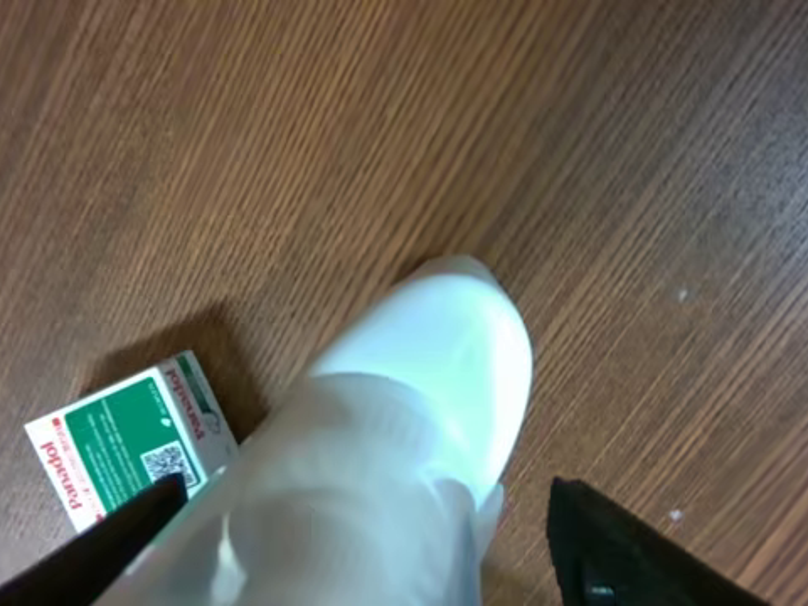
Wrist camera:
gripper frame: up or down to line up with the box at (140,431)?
down
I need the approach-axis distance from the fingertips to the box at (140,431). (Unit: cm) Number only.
5.5
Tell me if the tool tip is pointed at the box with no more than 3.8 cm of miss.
no
